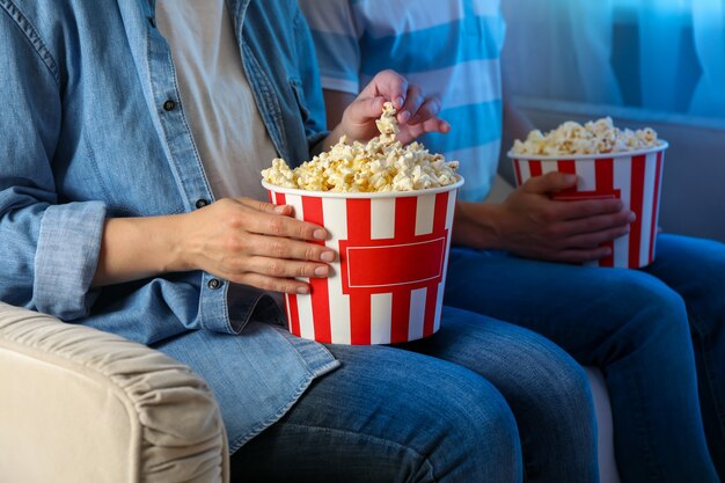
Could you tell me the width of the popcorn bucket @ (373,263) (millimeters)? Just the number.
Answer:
215
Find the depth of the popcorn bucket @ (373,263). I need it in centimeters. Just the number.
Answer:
136.3
